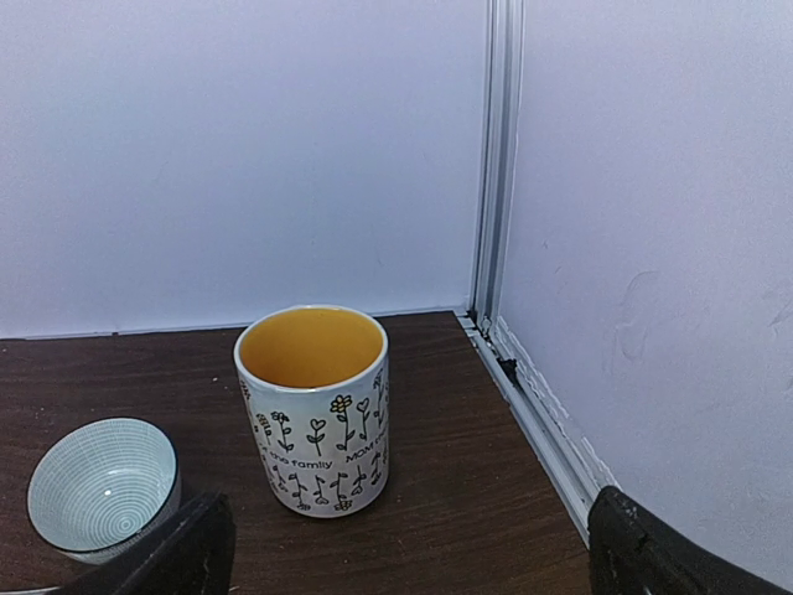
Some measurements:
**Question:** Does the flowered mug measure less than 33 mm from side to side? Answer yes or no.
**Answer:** No

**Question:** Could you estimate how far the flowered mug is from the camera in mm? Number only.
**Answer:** 276

